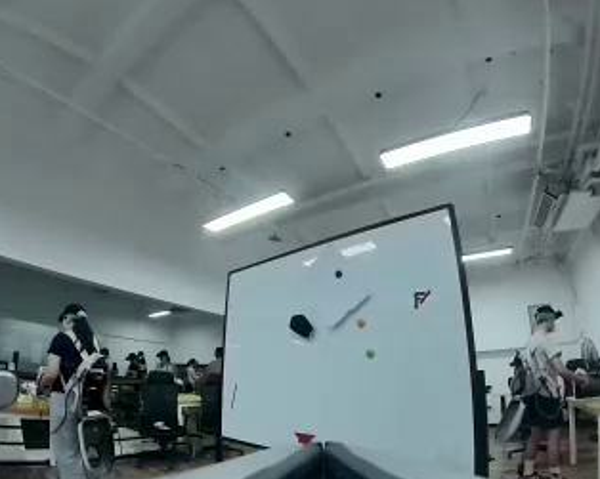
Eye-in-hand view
Prompt: Which has the larger distance to the camera, the black eraser near column 302, row 323 or the whiteboard near column 364, row 369? Answer in a sentence.
Response: When the black eraser near column 302, row 323 and the whiteboard near column 364, row 369 are compared by camera distance, the farther is the black eraser.

Prompt: Measured from the camera, is the spot at pixel column 214, row 212 farther than the spot at pixel column 159, row 84? (yes/no)
Response: yes

Prompt: How far from the camera would you say the spot at pixel column 327, row 123 is? Answer in a sentence.
Response: Seen from the camera, the spot at pixel column 327, row 123 lies at a depth of 3.26 m.

Prompt: Okay, how far behind the spot at pixel column 558, row 373 does the spot at pixel column 478, row 228 sit? Answer in a sentence.
Response: Along the depth axis, the spot at pixel column 478, row 228 lies beyond the spot at pixel column 558, row 373 by 2.51 m.

Prompt: Would you say the spot at pixel column 276, row 363 sits under 1.9 m away from the camera? (yes/no)
Response: yes

Prompt: Camera-to-spot at pixel column 413, row 218 range? Answer in a sentence.
Response: The camera is separated from the spot at pixel column 413, row 218 by 1.04 m.

